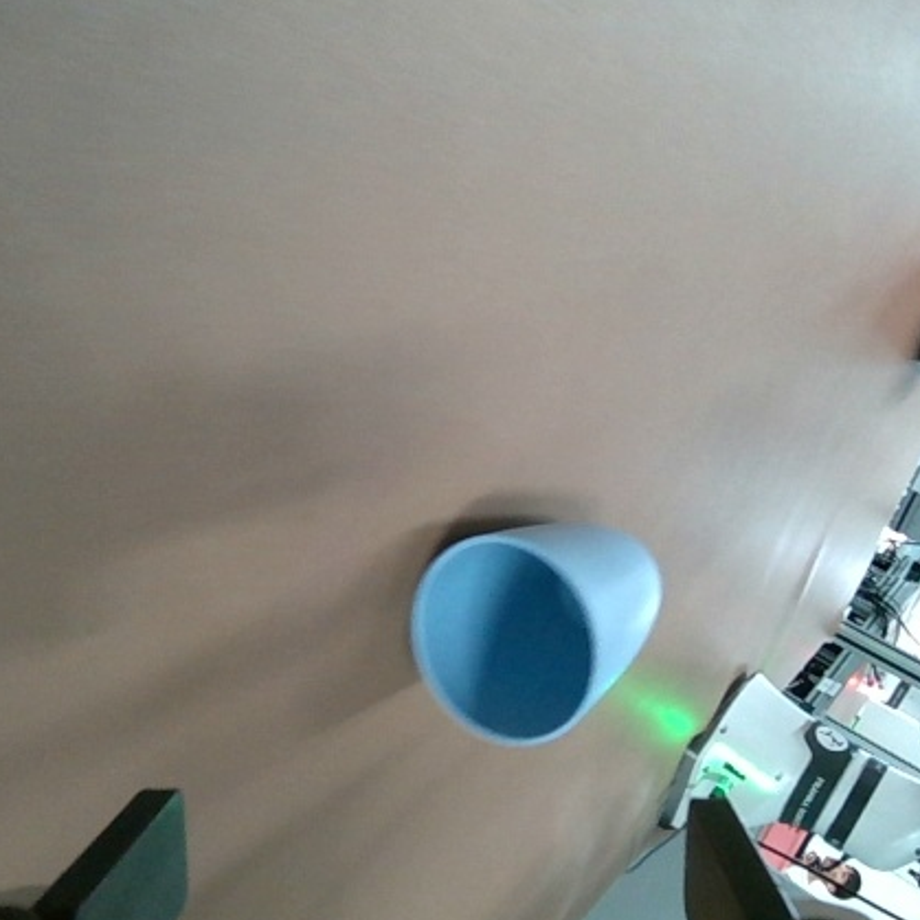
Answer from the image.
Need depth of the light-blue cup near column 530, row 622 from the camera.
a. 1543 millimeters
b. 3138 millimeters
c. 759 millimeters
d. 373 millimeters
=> d
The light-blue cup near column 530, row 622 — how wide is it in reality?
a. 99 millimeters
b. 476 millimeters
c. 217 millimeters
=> a
